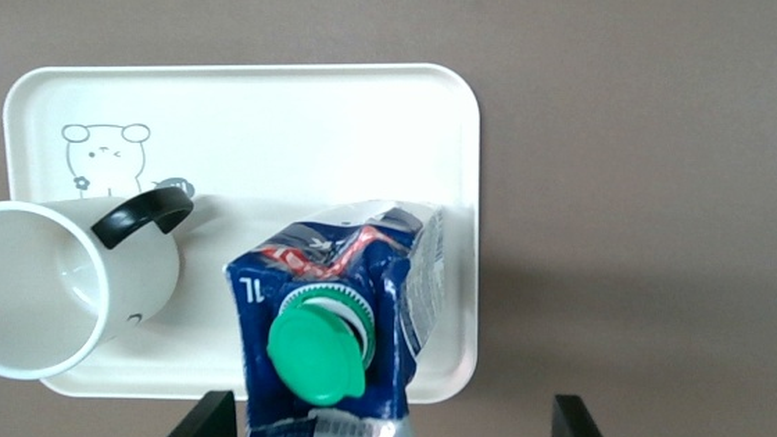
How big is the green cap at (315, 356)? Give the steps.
Real size ≈ 3.1 cm
Edge pixels: (299, 306), (332, 405)
Size in the image = sqrt((332 - 299)^2 + (405 - 306)^2) = 104 px
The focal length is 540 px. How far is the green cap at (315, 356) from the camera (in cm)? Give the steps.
Depth = focal length * real size / size in the image = 540 * 3.1 / 104 = 16.1 cm
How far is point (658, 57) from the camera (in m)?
0.337
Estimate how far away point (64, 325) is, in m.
0.319
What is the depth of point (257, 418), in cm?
16.9
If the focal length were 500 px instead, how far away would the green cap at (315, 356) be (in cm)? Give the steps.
Depth = focal length * real size / size in the image = 500 * 3.1 / 104 = 14.9 cm
